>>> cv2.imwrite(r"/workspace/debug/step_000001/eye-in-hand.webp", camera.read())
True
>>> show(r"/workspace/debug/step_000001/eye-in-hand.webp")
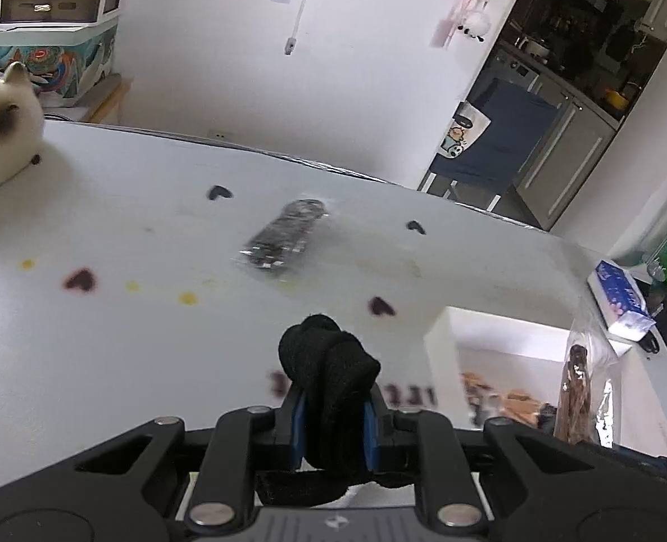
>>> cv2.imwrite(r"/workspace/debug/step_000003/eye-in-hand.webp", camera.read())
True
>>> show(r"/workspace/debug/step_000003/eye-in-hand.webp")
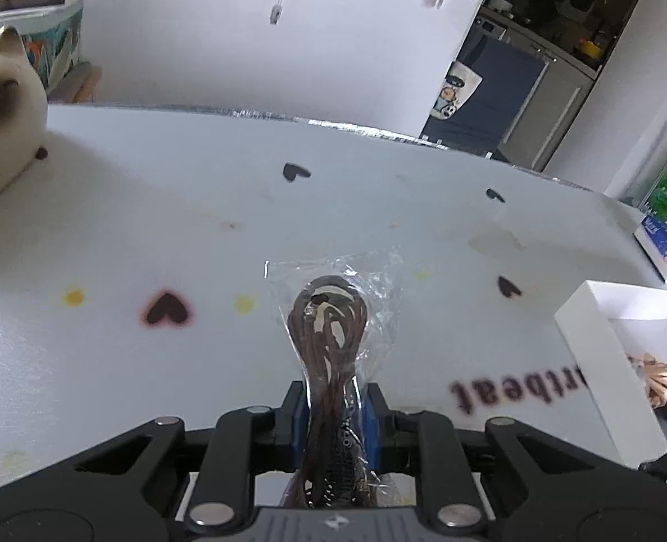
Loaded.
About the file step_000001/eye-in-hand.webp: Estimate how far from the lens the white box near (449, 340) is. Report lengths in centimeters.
35.7
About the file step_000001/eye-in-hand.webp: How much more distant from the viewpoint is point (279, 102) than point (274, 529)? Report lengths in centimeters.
123.2
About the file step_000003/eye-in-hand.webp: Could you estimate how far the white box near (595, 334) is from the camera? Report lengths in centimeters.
30.5
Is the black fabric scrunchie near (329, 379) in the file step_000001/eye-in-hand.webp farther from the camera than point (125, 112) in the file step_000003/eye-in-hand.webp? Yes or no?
no
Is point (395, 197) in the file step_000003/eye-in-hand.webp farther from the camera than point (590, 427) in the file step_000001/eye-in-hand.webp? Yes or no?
yes
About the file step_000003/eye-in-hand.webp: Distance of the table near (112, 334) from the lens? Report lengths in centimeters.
22.0
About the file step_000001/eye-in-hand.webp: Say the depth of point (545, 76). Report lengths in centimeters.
233.6
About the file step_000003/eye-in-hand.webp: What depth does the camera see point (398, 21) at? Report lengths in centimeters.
110.9
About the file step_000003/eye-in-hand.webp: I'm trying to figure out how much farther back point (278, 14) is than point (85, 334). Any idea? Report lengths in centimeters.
81.5
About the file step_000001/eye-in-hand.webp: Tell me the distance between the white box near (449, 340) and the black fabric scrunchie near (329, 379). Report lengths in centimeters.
24.6
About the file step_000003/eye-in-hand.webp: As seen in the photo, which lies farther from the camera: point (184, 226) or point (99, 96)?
point (99, 96)
